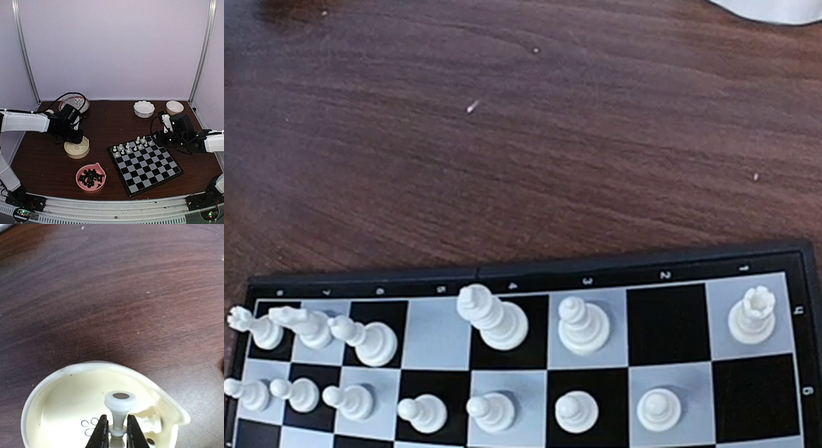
Which is the more distant of the point at x=340, y=180 and the point at x=751, y=376?
A. the point at x=751, y=376
B. the point at x=340, y=180
=> B.
Is the point at x=699, y=10 further back in the scene than the board seen at x=670, y=324?
A. No
B. Yes
=> B.
How long would a straight line from the point at x=340, y=180 to the board seen at x=670, y=324 be?
A. 36.7 centimeters
B. 20.4 centimeters
C. 118.0 centimeters
D. 65.8 centimeters
=> B.
From the camera, how far is the point at x=572, y=269?
A. 10.3 centimeters
B. 21.5 centimeters
=> B.
how far the point at x=572, y=269 from the point at x=275, y=432
A. 16.1 centimeters
B. 9.8 centimeters
C. 26.5 centimeters
D. 43.6 centimeters
=> A.
I need the actual distance from the point at x=699, y=10 to the point at x=340, y=328, not the on-screen one.
A. 25.8 centimeters
B. 2.8 centimeters
C. 5.8 centimeters
D. 12.3 centimeters
=> A.
